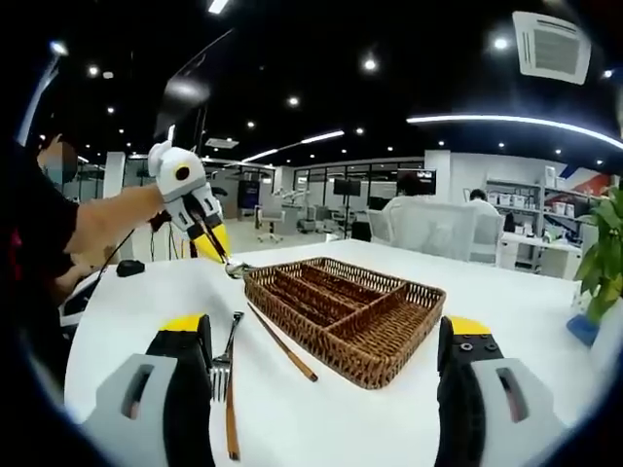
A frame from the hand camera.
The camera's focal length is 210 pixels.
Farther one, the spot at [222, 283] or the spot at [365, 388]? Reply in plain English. The spot at [222, 283], it's more distant.
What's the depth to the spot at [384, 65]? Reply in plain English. The camera is 211.1 cm from the spot at [384, 65].
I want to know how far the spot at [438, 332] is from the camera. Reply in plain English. It's about 28.7 cm away.
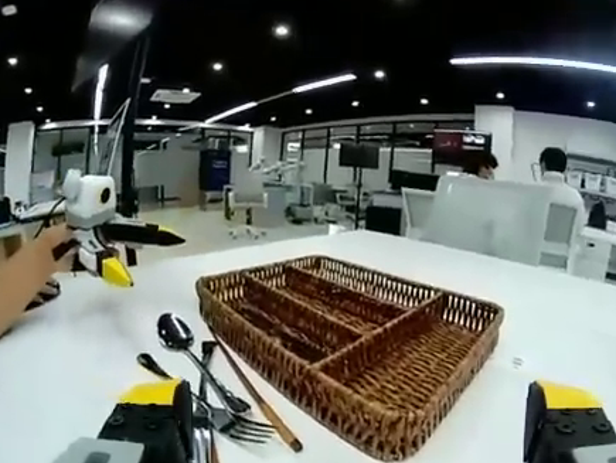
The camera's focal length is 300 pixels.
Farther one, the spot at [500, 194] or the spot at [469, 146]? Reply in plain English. The spot at [469, 146], it's more distant.
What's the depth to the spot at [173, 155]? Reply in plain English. The camera is 547.0 cm from the spot at [173, 155].
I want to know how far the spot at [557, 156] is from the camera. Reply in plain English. It's about 152.8 cm away.
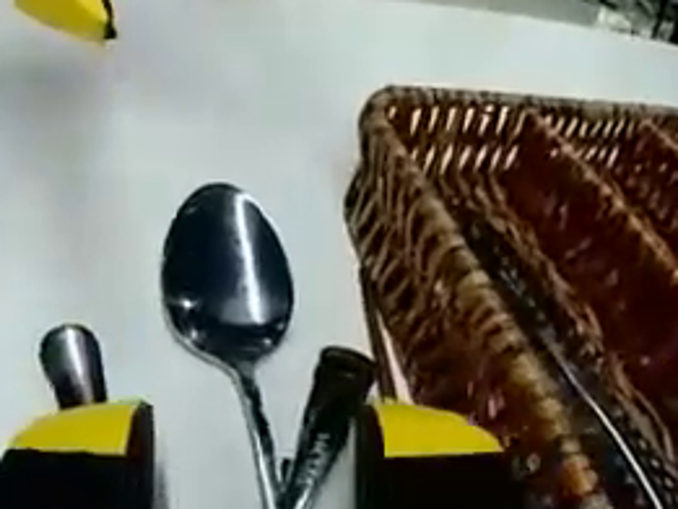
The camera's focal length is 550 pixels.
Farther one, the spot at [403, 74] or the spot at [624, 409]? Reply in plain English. The spot at [403, 74], it's more distant.
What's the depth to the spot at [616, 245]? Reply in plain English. The camera is 18.9 cm from the spot at [616, 245].
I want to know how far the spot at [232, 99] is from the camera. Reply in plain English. It's about 29.4 cm away.
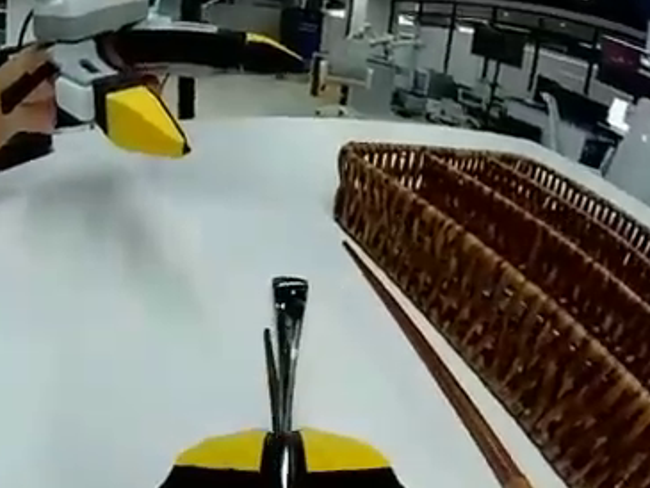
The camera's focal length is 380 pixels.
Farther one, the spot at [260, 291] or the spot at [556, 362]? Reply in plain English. The spot at [260, 291], it's more distant.
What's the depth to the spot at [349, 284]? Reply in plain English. The camera is 21.1 cm from the spot at [349, 284].
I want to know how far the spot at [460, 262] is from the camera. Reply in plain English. It's about 16.8 cm away.
